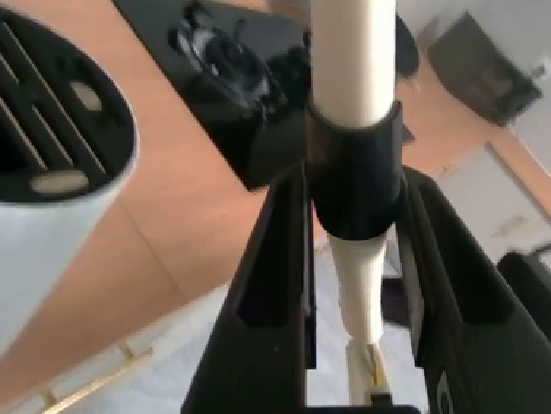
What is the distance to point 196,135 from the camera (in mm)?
633

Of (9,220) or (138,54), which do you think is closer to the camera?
(9,220)

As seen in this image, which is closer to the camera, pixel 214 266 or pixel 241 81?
pixel 214 266

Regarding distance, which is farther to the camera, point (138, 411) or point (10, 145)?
point (138, 411)

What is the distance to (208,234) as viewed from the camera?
0.536 meters

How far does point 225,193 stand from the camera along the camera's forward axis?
1.964 feet

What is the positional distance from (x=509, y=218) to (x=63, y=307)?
1646 millimetres

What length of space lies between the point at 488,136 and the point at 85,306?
5.239 ft

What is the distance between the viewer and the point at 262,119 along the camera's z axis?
2.515ft

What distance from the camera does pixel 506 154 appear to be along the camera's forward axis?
5.516 ft

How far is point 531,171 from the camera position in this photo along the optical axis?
66.44 inches

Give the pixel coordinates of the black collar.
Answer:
[354,155]

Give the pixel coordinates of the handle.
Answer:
(89, 389)

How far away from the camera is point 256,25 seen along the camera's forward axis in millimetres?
943

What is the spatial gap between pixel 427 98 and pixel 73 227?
4.678 ft

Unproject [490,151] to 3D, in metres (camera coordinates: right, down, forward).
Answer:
(0.795, -0.205, 1.689)

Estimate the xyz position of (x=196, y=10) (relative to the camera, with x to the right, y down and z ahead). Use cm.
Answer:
(-13.1, -32.8, 80.5)

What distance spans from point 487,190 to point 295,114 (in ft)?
3.778

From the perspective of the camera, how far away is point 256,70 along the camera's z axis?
81.2 cm
